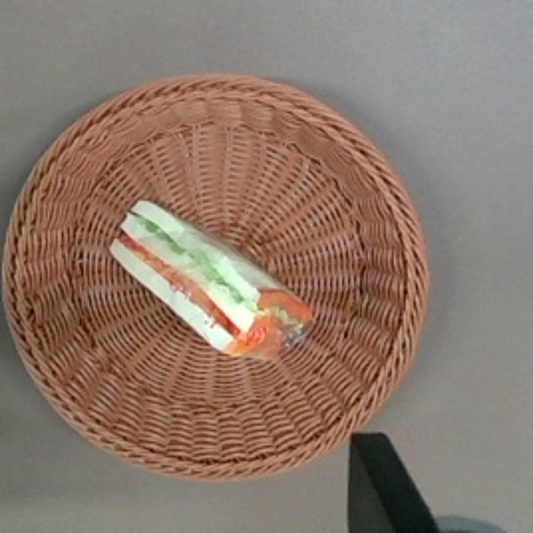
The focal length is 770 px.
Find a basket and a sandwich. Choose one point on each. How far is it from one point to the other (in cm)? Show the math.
Basket: at (66, 360), depth ≈ 57.0 cm
Sandwich: at (205, 281), depth ≈ 49.0 cm
Gap across the image ≈ 12.5 cm
Depth gap = 57.0 − 49.0 = 8.0 cm
Distance = √(gap across the image² + depth gap²) = √(12.5² + 8.0²) = 14.8 cm
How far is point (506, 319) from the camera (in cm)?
59.7
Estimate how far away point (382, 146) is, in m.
0.57
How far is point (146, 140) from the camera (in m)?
0.56
